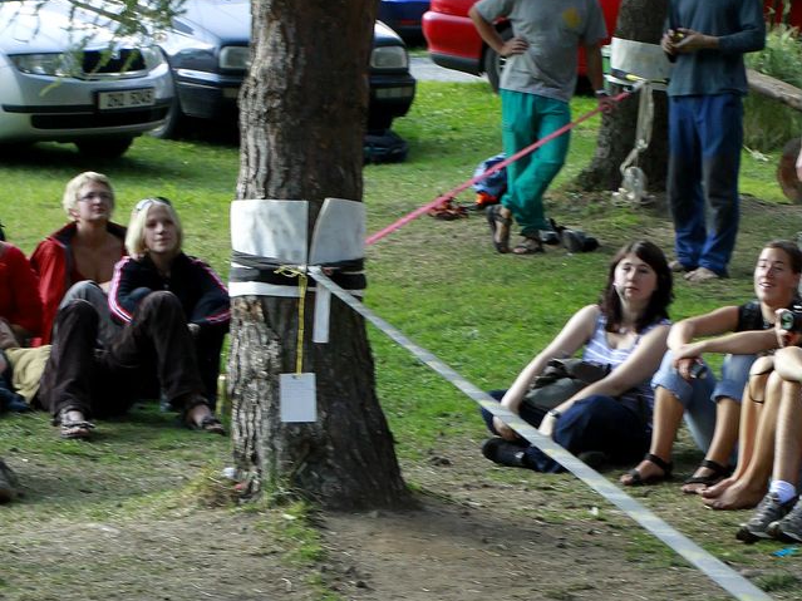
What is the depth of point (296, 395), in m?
11.453
